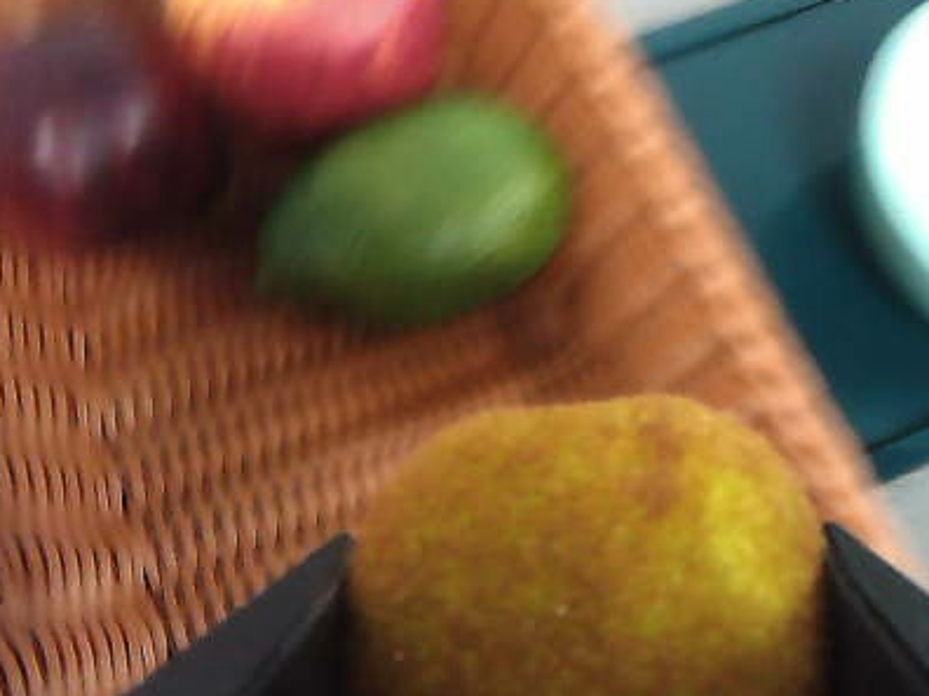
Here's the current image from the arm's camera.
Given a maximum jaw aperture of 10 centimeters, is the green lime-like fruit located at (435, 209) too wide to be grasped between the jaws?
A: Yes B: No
B

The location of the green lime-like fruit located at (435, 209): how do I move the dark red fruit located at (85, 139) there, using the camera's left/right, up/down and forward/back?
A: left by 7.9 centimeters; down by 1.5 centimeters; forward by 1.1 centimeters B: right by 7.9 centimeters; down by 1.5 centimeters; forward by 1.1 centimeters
B

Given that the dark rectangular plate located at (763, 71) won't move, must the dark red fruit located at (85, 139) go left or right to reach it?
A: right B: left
A

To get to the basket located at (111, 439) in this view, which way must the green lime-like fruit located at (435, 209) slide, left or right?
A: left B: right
A

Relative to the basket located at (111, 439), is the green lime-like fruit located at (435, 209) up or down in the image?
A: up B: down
A

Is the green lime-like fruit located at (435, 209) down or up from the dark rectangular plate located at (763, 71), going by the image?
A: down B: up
A

